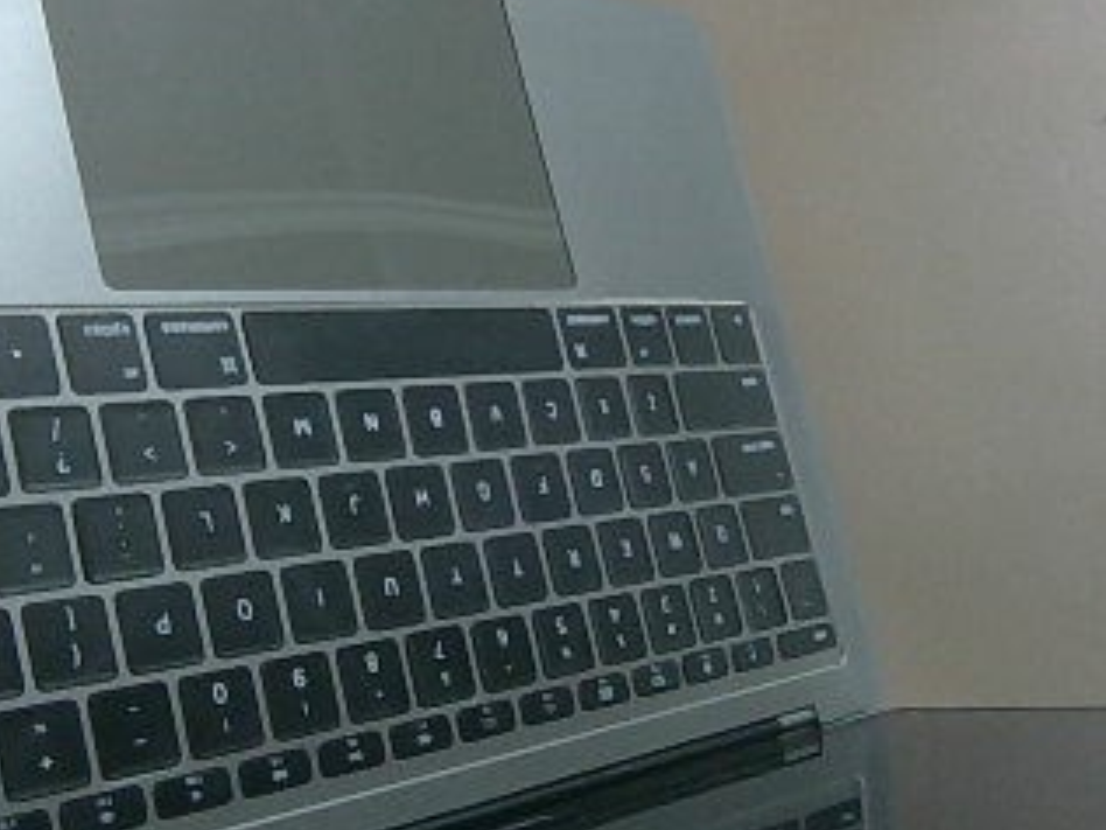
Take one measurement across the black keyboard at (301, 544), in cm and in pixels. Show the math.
Physical size ~ 10.1 cm
Opposite edges: (258, 314), (345, 779)
Apparent size = sqrt((345 - 258)**2 + (779 - 314)**2) = 473 px
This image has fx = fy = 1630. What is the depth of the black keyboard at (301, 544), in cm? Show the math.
Depth = focal length * physical size / apparent size = 1630 * 10.1 / 473 = 34.8 cm
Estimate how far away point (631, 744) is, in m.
0.395
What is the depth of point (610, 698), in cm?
39.3
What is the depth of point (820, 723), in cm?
44.5
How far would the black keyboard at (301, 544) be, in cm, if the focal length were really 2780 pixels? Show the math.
Depth = focal length * physical size / apparent size = 2780 * 10.1 / 473 = 59.4 cm
